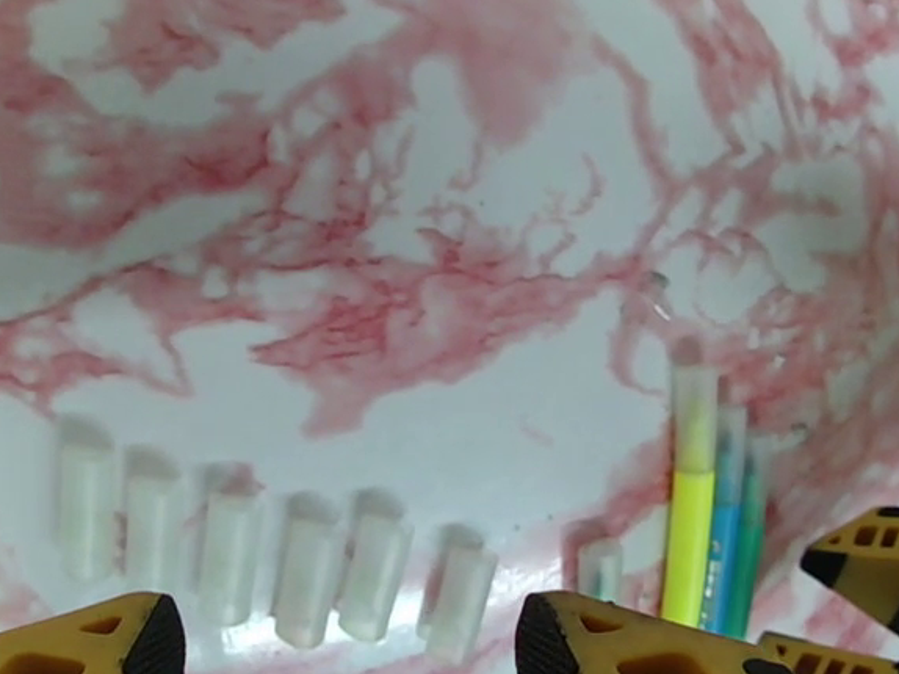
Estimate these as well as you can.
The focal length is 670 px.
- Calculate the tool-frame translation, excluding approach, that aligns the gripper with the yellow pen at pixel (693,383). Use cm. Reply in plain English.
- You'd move 11.2 centimeters right and 3.2 centimeters down.
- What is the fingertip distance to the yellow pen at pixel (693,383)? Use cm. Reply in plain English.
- roughly 15.7 centimeters
